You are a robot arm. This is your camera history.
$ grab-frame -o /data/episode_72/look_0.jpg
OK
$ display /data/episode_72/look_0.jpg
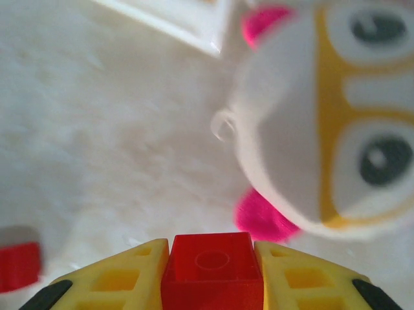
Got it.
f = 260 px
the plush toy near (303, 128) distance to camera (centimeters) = 10
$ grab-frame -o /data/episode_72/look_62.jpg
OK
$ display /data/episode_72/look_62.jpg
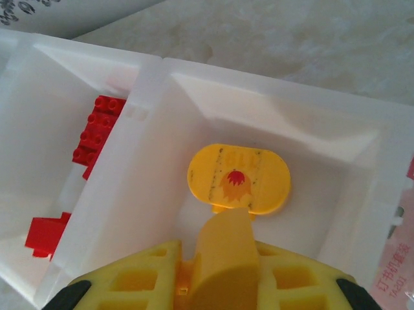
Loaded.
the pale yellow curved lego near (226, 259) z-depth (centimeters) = 6
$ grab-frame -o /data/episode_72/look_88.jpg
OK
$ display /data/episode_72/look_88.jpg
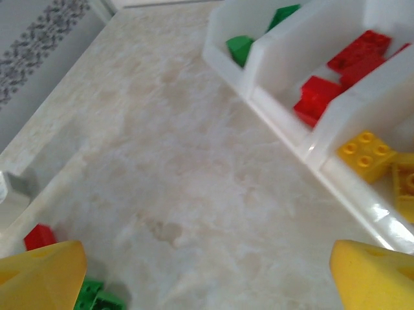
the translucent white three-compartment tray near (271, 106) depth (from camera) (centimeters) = 28
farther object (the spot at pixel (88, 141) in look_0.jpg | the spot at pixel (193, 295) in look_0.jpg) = spot at pixel (88, 141) in look_0.jpg
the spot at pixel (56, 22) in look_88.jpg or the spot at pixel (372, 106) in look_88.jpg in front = spot at pixel (372, 106) in look_88.jpg
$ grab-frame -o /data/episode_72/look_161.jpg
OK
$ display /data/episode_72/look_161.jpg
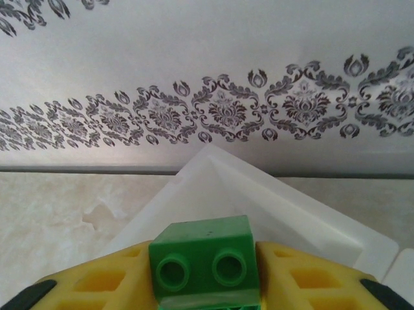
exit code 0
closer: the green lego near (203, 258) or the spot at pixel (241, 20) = green lego near (203, 258)
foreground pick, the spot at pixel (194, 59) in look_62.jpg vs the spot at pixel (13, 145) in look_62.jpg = spot at pixel (13, 145) in look_62.jpg
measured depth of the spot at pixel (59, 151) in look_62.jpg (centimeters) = 22
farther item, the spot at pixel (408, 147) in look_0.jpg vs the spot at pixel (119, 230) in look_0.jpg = spot at pixel (119, 230) in look_0.jpg
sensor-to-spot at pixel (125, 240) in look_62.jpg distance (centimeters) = 14
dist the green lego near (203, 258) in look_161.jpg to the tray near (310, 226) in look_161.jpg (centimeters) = 8
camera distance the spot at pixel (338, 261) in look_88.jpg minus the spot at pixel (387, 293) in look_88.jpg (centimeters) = 2
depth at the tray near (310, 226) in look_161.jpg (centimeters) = 13
